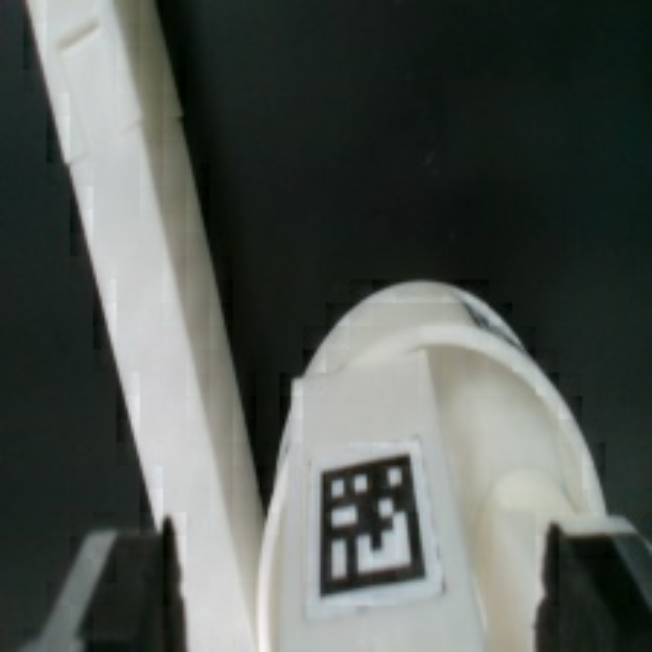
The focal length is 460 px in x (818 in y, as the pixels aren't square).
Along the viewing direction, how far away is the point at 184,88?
About 143 mm.

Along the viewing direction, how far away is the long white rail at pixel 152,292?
About 121 mm.

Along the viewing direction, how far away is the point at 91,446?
About 161 mm.

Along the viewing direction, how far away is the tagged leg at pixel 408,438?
About 101 mm.

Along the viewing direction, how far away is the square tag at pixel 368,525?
About 90 mm.

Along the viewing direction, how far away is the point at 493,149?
About 142 mm.

